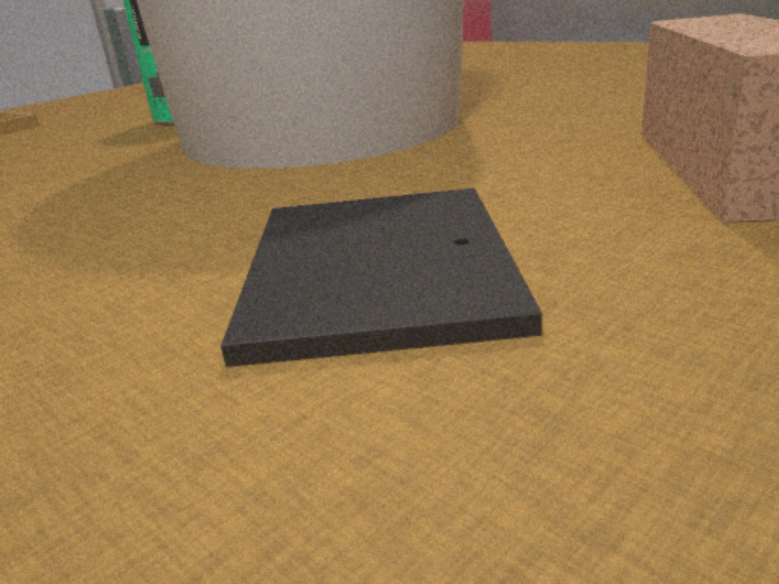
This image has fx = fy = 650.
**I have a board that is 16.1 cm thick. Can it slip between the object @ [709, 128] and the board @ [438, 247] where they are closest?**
no

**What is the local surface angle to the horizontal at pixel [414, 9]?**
87 deg

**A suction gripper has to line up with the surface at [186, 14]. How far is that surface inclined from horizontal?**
88 deg

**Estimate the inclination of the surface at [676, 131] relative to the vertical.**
0 deg

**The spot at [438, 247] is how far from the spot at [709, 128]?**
13.3 cm

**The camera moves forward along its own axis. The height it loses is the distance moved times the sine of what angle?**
26 deg

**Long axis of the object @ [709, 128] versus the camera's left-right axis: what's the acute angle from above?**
83 deg

